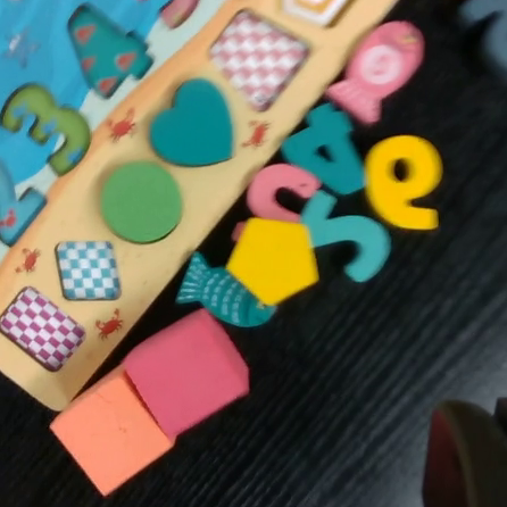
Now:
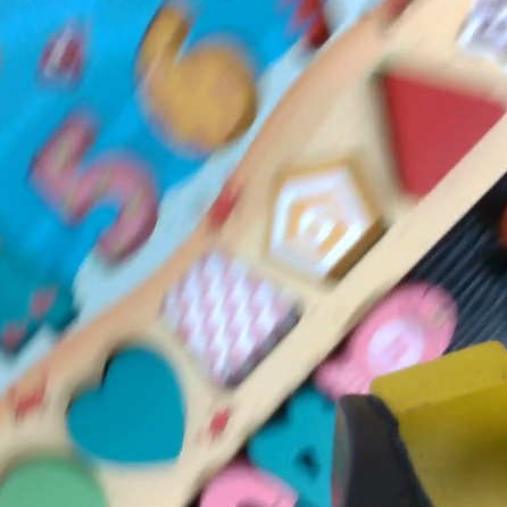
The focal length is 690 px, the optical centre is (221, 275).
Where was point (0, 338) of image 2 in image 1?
[98, 87]
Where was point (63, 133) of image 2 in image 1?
out of view
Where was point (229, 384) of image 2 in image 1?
[263, 107]
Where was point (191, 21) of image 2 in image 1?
out of view
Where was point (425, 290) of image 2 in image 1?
[399, 22]
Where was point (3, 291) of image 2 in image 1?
[102, 55]
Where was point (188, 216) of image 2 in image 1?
out of view
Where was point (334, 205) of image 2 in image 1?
out of view
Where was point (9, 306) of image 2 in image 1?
[106, 65]
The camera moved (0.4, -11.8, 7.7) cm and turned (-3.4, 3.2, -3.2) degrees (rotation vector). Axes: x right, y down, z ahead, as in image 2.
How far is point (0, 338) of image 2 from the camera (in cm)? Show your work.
Same point in image 1: (98, 87)
Lens distortion: small
Without the rotation = (98, 87) rotated by (3.4, -3.2, 3.2) degrees = (67, 32)
Shift in y = 32 - 338 = -306 px
Pixels from centre = 32 - 275 = -243 px
Depth = (focal length · move down - pixels from centre · move ahead) / shift = (690 · (-11.8) - (-243) · 7.7) / (-306) = (-8142 - (-1871.1)) / (-306) = -6270.9 / (-306) = 20.5 cm
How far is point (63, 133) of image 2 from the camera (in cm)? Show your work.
Same point in image 1: out of view, so can't triangulate
Estimated depth ≈ 19.7 cm
